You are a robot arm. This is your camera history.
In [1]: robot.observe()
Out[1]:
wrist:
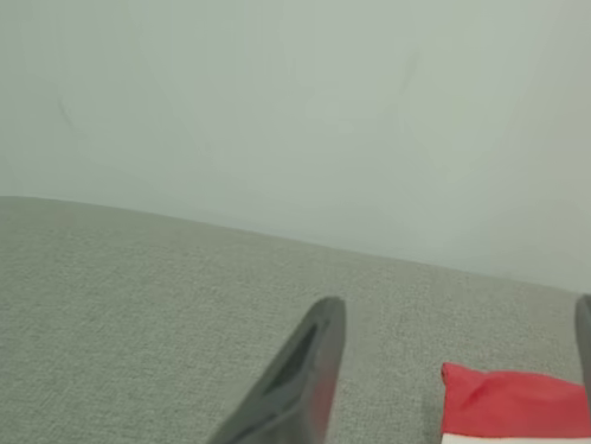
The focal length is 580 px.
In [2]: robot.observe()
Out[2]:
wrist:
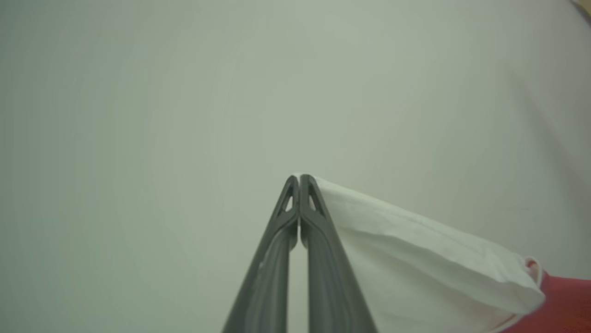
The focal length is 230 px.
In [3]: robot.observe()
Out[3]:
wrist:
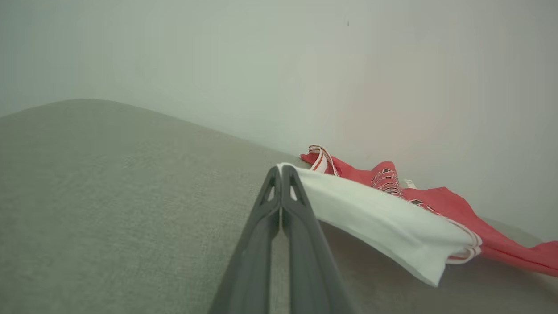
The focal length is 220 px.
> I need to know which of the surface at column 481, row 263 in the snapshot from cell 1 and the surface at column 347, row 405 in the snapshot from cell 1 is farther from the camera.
The surface at column 481, row 263 in the snapshot from cell 1.
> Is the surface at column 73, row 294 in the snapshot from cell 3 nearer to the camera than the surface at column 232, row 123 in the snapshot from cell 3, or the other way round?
The surface at column 73, row 294 in the snapshot from cell 3.
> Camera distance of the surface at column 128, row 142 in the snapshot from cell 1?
64.8 cm.
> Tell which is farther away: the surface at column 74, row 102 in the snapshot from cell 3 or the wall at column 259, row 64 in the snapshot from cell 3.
The wall at column 259, row 64 in the snapshot from cell 3.
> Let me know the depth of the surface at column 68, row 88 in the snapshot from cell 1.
64.2 cm.
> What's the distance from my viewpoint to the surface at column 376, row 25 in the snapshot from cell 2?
40.4 cm.
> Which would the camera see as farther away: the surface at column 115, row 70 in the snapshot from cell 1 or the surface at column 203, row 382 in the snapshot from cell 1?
The surface at column 115, row 70 in the snapshot from cell 1.
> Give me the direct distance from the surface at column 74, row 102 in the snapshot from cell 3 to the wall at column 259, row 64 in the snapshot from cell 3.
34.6 cm.
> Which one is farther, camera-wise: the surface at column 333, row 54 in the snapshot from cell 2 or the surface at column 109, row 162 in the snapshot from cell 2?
The surface at column 333, row 54 in the snapshot from cell 2.
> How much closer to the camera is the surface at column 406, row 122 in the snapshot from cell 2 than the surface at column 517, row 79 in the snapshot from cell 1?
14.4 cm.
